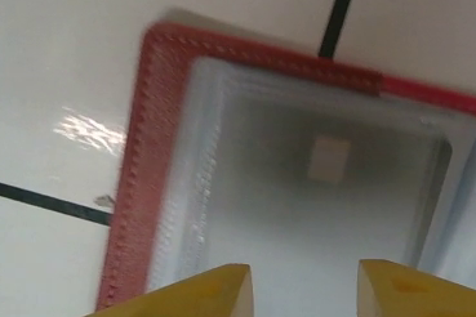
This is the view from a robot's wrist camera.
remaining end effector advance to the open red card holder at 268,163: 4 centimeters
